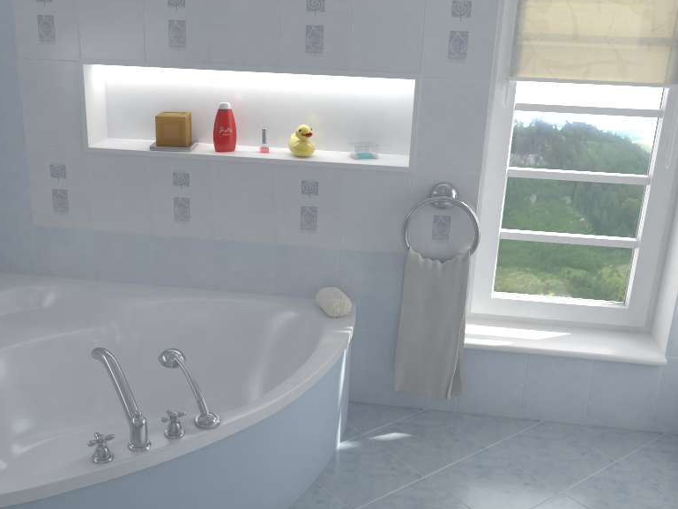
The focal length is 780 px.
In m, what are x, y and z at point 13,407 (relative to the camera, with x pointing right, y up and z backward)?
(-1.18, -0.56, -2.79)

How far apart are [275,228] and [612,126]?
1.33 meters

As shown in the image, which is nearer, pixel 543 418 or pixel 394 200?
pixel 394 200

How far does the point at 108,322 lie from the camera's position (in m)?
3.01

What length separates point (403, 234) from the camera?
295 centimetres

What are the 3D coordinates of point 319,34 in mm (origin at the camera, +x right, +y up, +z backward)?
(-70, 781, -2790)

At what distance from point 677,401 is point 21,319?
259cm

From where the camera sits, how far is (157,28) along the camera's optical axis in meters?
2.84

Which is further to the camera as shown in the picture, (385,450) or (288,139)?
(288,139)

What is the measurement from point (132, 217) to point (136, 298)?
326 millimetres

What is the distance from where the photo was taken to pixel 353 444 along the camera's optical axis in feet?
9.71

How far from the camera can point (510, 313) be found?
326 cm

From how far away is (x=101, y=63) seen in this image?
114 inches

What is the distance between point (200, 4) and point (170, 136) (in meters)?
0.51

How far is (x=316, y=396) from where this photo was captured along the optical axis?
8.58 ft

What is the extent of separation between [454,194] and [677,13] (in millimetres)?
988

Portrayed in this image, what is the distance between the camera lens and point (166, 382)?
303cm

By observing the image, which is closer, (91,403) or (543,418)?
(91,403)

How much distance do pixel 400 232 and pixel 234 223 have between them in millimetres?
648

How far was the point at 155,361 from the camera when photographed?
301 centimetres

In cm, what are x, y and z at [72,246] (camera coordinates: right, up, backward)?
(-109, 3, -317)
